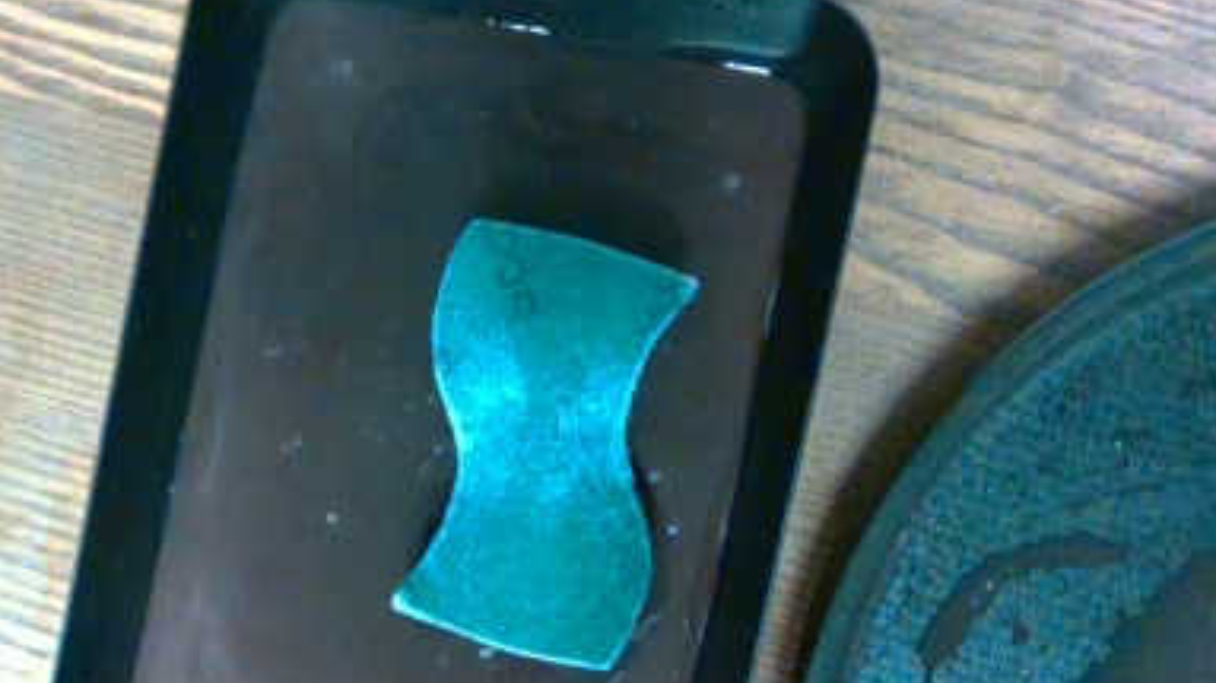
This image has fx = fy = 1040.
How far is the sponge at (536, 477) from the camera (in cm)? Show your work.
Real span ≈ 11.7 cm
Edge pixels: (509, 652), (575, 238)
Span in the image = √((575 - 509)² + (652 - 238)²) = 419 px
Depth = focal length · real span / span in the image = 1040 · 11.7 / 419 = 29.0 cm
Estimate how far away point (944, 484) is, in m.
0.302
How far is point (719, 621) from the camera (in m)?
0.307
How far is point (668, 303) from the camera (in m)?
0.290
